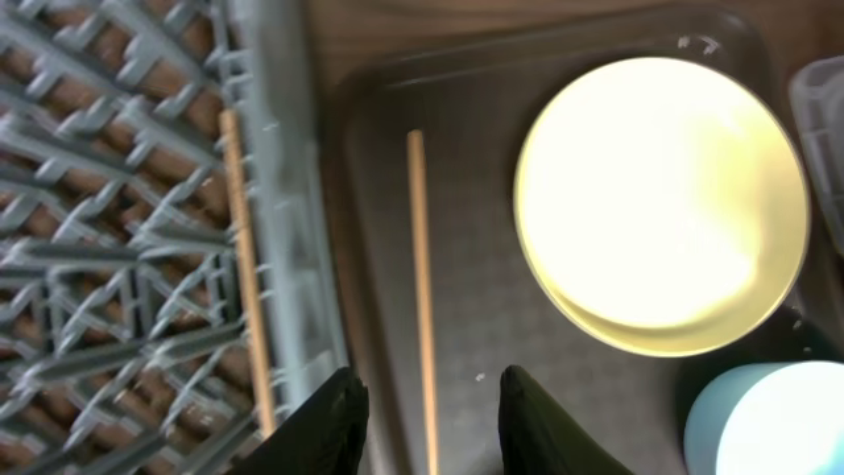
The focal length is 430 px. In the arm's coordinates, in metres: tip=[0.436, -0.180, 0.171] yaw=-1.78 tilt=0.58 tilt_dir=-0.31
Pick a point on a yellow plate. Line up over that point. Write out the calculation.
Yellow plate: at (661, 199)
Spot straight below the gripper: (404, 325)
Gap right in the image ~ 0.166 m
Gap up in the image ~ 0.081 m
Image right, in the arm's axes = (cos(yaw), sin(yaw)) = (cos(-1.78), sin(-1.78)) = (-0.208, -0.978)
Image up, in the arm's axes = (-sin(yaw), cos(yaw)) = (0.978, -0.208)
Move = gap right * image right + gap up * image up = 0.166 * (-0.208, -0.978) + 0.081 * (0.978, -0.208) = (0.045, -0.179) m
New position = tip + move = (0.436, -0.180) + (0.045, -0.179) = (0.481, -0.359) m
Length of the move = sqrt(0.045**2 + (-0.179)**2) = 0.185 m
Already lined up (within 0.02 m)? 0.185 >= 0.02, so no
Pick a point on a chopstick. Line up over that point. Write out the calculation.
Chopstick: at (414, 137)
Spot straight below the gripper: (404, 325)
Gap right in the image ~ 0.004 m
Gap up in the image ~ 0.119 m
Image right, in the arm's axes = (cos(yaw), sin(yaw)) = (cos(-1.78), sin(-1.78)) = (-0.208, -0.978)
Image up, in the arm's axes = (-sin(yaw), cos(yaw)) = (0.978, -0.208)
Move = gap right * image right + gap up * image up = 0.004 * (-0.208, -0.978) + 0.119 * (0.978, -0.208) = (0.116, -0.029) m
New position = tip + move = (0.436, -0.180) + (0.116, -0.029) = (0.552, -0.209) m
Length of the move = sqrt(0.116**2 + (-0.029)**2) = 0.120 m
Already lined up (within 0.02 m)? 0.120 >= 0.02, so no
